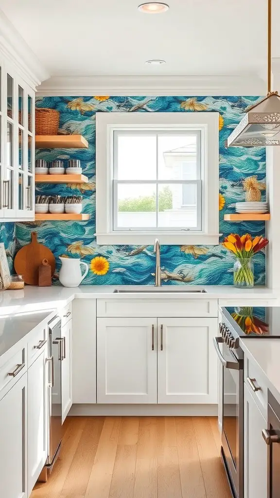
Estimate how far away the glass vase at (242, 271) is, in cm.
410.9
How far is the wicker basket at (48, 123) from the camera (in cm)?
410.5
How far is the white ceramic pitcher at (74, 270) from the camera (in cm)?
415.2
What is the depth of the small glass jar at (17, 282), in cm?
390.4
